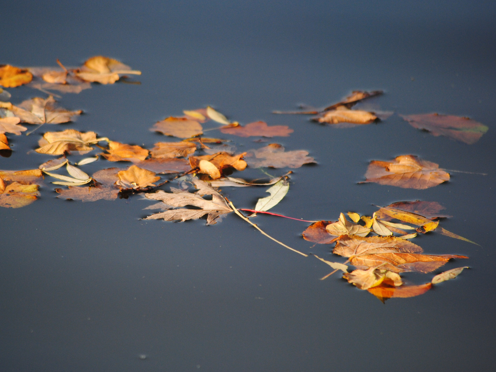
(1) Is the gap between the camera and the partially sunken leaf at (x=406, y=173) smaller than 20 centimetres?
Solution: No
